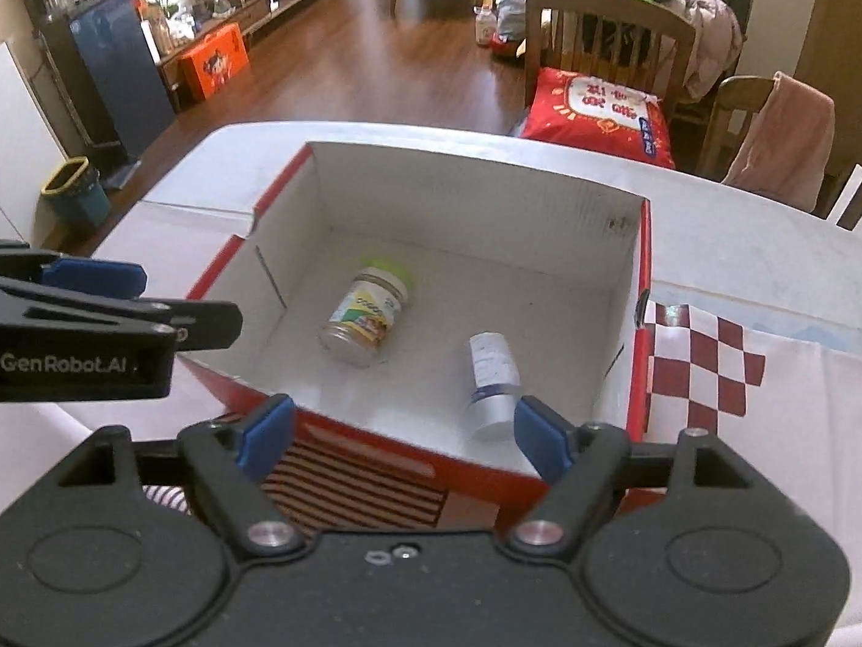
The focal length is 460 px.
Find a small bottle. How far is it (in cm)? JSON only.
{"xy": [377, 297], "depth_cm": 34.1}
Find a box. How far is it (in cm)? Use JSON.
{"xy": [539, 258], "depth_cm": 37.3}
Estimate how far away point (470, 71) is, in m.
2.184
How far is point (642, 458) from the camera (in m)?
0.080
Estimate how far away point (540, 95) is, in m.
0.984
